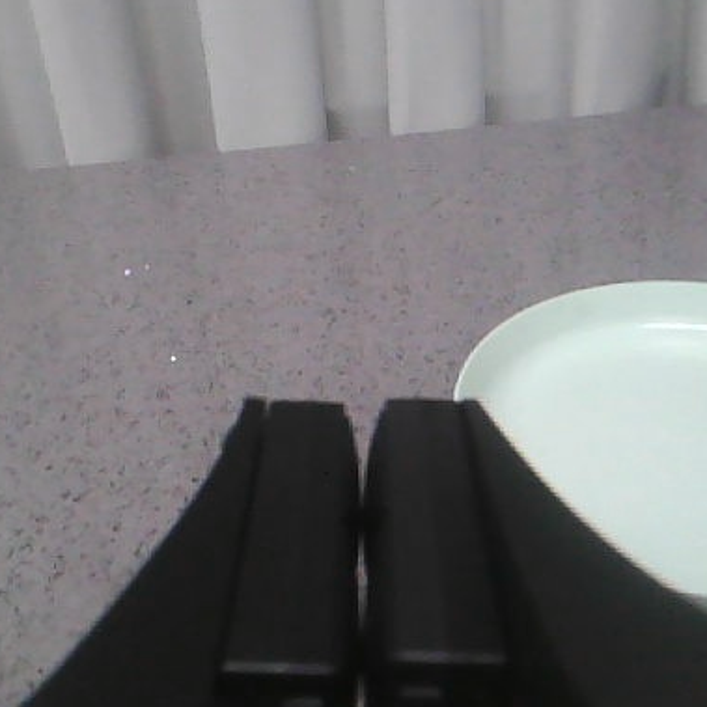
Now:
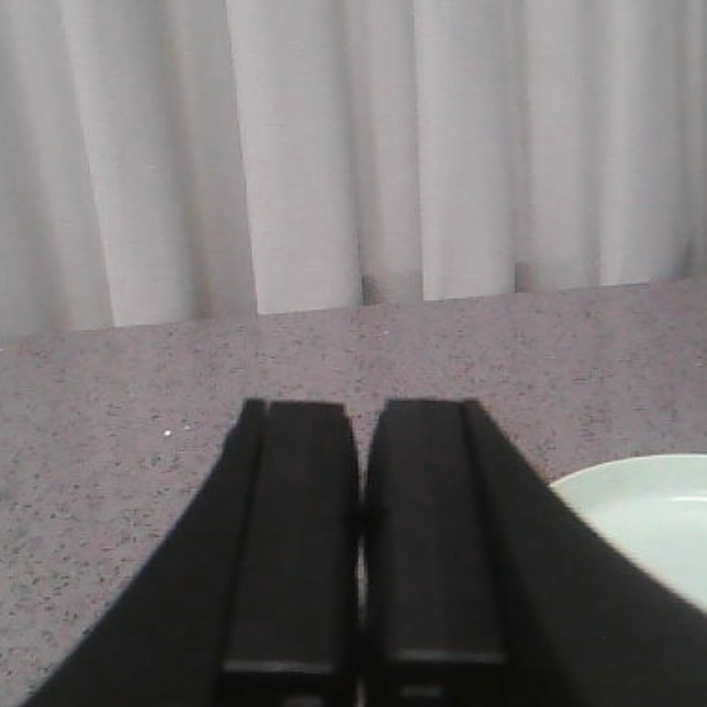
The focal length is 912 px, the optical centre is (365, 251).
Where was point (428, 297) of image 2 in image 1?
[394, 130]
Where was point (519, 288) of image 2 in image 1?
[489, 120]
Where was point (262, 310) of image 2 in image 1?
[222, 146]
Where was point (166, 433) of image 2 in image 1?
[126, 272]
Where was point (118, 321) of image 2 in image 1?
[72, 159]
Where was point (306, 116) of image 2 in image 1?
out of view
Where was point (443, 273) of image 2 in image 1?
[410, 105]
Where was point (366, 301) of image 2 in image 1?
[331, 134]
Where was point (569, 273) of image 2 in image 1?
[540, 102]
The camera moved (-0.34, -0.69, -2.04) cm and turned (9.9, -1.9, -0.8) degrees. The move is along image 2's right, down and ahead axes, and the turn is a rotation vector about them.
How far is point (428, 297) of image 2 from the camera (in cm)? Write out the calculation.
In image 1: (394, 130)
Lens distortion: small
Without the rotation = (394, 130) rotated by (-9.9, 1.9, 0.8) degrees = (425, 289)
Shift in y = 289 - 297 = -8 px, too small to triangulate
Estimated depth ≈ 71.9 cm
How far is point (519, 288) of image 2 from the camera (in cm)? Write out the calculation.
In image 1: (489, 120)
Lens distortion: small
Without the rotation = (489, 120) rotated by (-9.9, 1.9, 0.8) degrees = (519, 280)
Shift in y = 280 - 288 = -8 px, too small to triangulate
Estimated depth ≈ 76.9 cm
